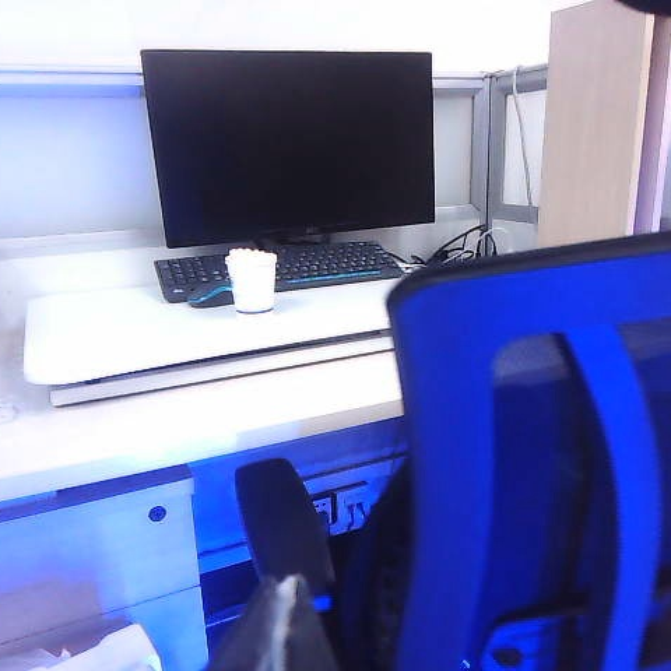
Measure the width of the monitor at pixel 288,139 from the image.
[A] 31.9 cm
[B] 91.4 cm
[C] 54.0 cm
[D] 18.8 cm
[A]
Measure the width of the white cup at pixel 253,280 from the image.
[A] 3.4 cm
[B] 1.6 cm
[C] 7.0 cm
[C]
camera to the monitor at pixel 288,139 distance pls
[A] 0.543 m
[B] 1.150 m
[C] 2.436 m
[B]
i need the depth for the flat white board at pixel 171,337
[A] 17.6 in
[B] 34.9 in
[B]
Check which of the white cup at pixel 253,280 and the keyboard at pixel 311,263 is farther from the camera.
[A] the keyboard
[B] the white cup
[A]
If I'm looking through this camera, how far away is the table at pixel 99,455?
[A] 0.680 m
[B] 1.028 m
[A]
